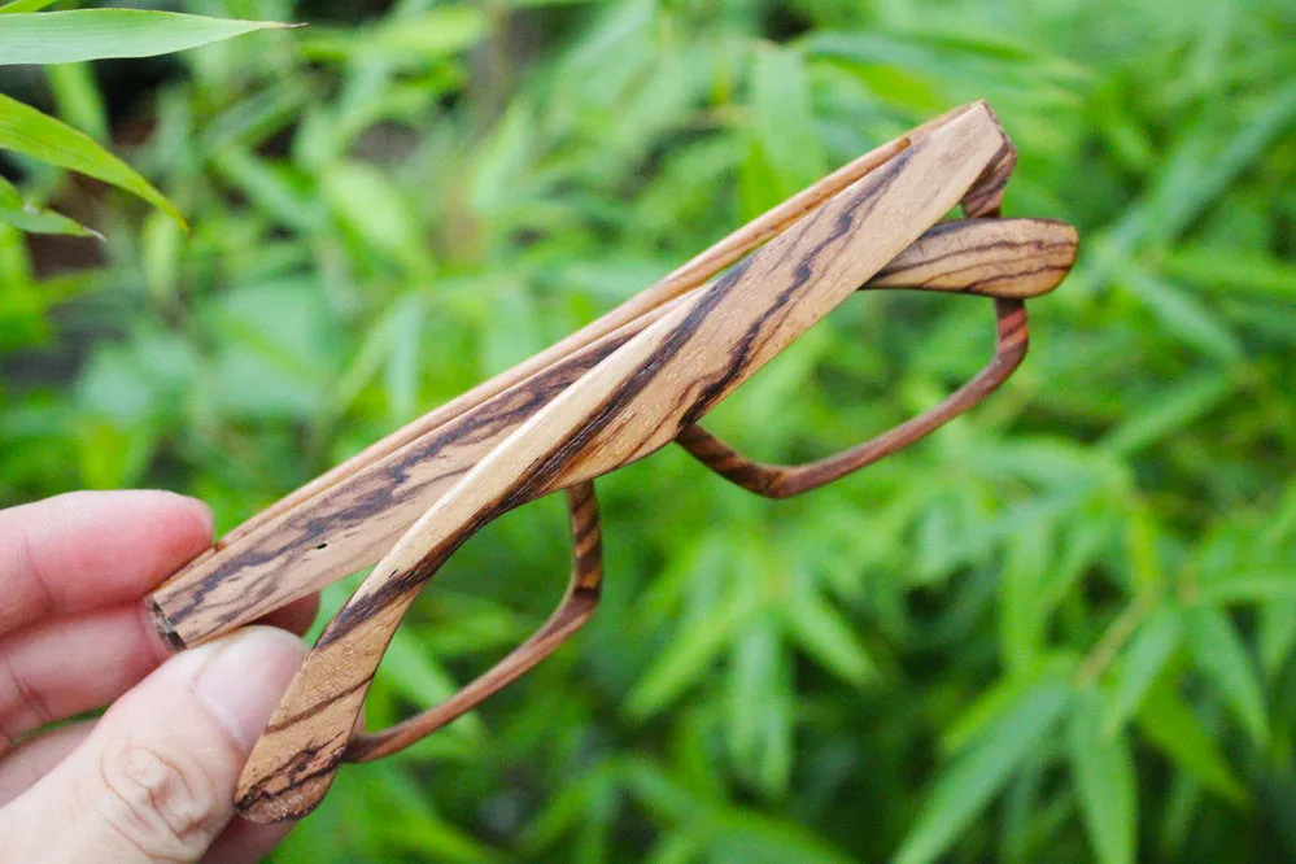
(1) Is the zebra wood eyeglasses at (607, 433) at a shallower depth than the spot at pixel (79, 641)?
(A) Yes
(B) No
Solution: (A)
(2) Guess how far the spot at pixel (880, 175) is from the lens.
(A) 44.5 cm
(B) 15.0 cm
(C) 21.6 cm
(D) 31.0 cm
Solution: (C)
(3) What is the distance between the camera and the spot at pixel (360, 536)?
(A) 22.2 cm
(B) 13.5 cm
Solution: (A)
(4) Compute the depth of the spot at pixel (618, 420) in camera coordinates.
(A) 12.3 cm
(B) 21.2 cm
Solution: (B)
